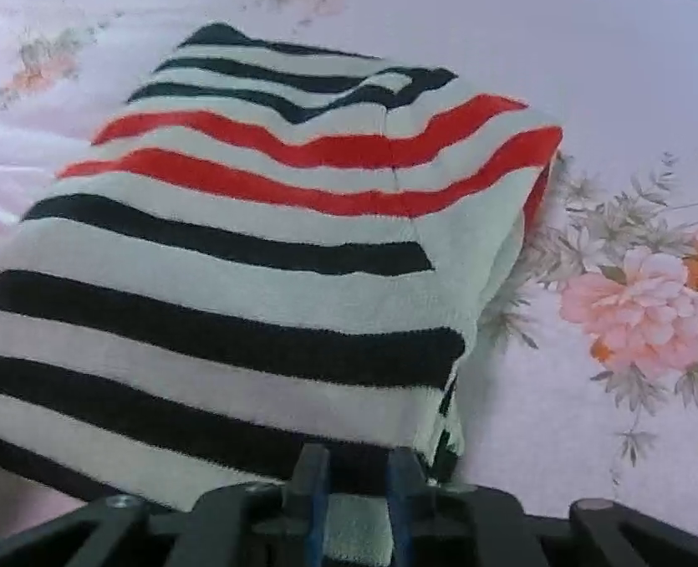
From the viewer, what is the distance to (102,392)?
0.199 meters

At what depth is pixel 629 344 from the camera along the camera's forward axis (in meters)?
0.234

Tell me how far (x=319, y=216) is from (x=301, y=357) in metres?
0.069

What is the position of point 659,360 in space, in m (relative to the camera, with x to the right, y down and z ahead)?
(0.125, 0.030, 0.227)

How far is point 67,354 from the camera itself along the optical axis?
20.8 centimetres

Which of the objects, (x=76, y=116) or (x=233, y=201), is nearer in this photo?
(x=233, y=201)

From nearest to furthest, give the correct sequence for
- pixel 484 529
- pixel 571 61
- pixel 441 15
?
pixel 484 529 < pixel 571 61 < pixel 441 15

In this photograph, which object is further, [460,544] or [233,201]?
[233,201]

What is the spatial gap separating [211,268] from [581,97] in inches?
10.01

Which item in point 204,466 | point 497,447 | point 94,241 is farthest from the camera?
point 94,241

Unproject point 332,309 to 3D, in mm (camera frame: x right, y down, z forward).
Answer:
(-6, 9, 205)

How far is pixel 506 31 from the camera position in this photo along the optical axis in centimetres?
41.2

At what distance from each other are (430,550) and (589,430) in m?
0.144

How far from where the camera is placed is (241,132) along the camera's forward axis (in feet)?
0.943

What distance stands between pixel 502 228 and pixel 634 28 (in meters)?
0.294

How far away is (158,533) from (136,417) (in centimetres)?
12.0

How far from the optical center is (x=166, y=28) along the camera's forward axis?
469 millimetres

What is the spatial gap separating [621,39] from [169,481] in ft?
1.349

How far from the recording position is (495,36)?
0.407 meters

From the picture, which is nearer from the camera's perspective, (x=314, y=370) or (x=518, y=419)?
(x=314, y=370)

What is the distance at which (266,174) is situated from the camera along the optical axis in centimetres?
26.4

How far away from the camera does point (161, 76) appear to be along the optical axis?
0.340m

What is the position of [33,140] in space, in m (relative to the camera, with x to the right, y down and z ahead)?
(-0.216, -0.100, 0.381)
